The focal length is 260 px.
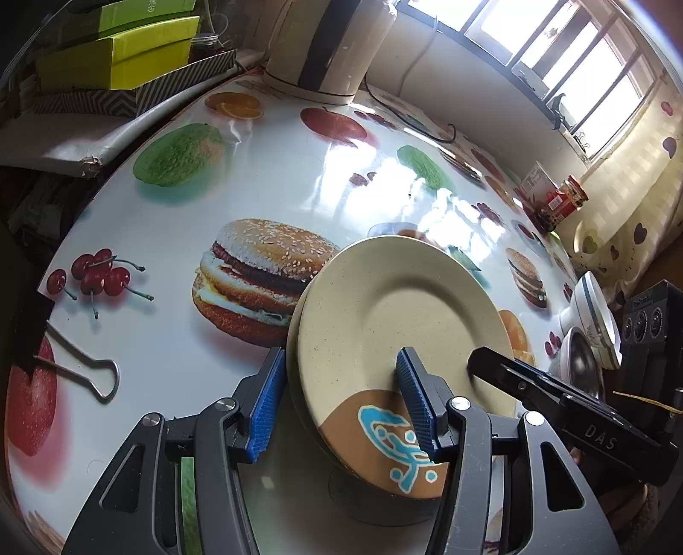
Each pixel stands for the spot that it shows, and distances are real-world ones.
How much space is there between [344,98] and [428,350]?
34.2 centimetres

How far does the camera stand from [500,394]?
0.135 meters

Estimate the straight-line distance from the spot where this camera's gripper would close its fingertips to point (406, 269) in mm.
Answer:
62

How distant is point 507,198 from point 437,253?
0.361 metres

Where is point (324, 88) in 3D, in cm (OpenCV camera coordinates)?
(-2.0, -25.8, 27.0)

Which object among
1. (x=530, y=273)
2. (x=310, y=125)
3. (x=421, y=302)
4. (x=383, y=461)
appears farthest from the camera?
(x=530, y=273)

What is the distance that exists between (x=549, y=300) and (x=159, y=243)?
0.431 metres

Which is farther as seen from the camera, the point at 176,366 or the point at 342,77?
the point at 342,77

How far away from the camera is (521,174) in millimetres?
560

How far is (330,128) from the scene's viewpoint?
255 mm

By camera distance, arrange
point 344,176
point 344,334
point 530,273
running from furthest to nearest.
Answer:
point 530,273 → point 344,176 → point 344,334

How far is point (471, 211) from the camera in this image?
0.942 feet

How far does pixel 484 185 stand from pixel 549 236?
0.229 meters

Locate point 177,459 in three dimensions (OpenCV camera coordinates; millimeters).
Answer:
(-54, 58, 61)

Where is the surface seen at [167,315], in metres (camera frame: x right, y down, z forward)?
(-0.089, 0.015, 0.114)

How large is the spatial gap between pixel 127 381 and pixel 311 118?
0.297 metres

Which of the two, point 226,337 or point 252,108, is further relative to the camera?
point 252,108

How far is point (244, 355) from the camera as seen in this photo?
0.399ft

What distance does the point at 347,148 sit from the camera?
0.244m

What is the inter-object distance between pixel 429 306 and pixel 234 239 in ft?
0.411

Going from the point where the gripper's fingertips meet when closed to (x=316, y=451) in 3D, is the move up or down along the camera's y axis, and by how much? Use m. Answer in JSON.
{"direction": "down", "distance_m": 0.046}

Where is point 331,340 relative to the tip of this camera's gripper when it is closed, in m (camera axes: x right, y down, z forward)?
(-0.003, -0.012, -0.021)

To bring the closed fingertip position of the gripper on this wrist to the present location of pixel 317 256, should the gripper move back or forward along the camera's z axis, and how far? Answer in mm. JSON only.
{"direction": "forward", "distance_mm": 35}

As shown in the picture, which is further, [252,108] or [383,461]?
[252,108]

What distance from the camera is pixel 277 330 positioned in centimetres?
13.4

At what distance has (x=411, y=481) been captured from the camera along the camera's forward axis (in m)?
0.085

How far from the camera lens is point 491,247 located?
0.264 m
